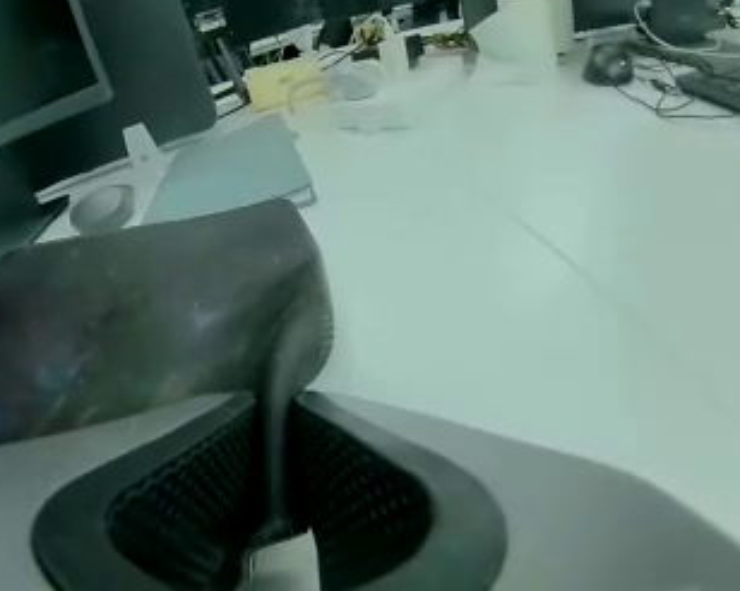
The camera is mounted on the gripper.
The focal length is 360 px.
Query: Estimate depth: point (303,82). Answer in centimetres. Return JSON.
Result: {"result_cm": 49.4}
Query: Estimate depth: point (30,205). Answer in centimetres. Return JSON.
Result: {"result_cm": 30.6}
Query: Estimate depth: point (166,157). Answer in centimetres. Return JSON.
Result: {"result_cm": 41.6}
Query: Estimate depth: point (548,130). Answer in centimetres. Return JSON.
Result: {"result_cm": 29.2}
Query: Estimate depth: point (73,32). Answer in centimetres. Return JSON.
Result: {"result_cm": 17.4}
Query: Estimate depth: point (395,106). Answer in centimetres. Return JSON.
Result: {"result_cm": 33.5}
